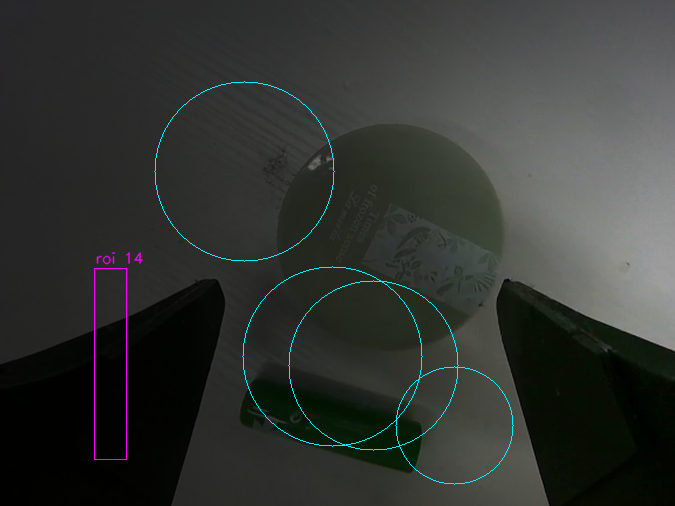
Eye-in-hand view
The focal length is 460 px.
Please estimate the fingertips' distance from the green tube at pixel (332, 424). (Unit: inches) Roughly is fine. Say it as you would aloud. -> Two inches
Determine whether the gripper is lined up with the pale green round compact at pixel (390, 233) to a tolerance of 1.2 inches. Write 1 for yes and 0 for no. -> 1
